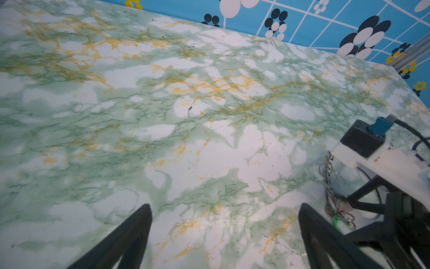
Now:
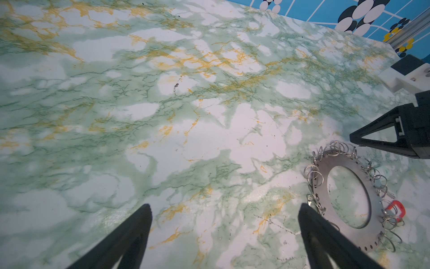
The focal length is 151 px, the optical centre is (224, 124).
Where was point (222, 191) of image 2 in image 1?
[230, 209]
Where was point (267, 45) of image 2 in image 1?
[273, 70]
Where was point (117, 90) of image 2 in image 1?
[139, 113]
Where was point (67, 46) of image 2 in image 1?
[100, 75]
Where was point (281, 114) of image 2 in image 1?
[286, 135]
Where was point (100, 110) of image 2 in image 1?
[124, 131]
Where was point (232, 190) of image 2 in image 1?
[240, 208]
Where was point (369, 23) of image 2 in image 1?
[371, 47]
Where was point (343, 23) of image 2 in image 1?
[345, 47]
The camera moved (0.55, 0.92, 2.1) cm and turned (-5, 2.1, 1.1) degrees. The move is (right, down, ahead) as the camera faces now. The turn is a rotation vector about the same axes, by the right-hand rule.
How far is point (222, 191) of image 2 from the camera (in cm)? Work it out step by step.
Match in image 1: (230, 209)
Lens distortion: small, but non-square pixels can throw off triangulation
Estimated depth ~ 19.1 cm
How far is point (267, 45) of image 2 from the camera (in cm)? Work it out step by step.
Match in image 1: (273, 70)
Lens distortion: small, but non-square pixels can throw off triangulation
Estimated depth ~ 34.2 cm
